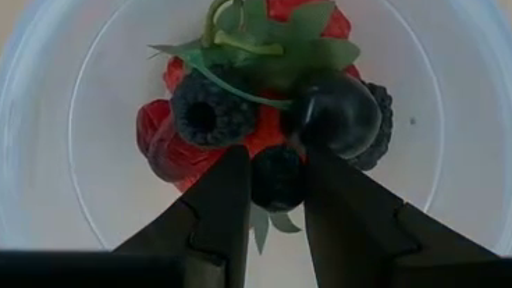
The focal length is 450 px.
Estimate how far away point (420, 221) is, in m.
0.07
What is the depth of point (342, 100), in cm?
11.1
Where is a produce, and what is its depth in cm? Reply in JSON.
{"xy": [260, 96], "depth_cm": 11.6}
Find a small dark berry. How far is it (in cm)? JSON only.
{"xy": [277, 177], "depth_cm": 10.1}
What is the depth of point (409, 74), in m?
0.17
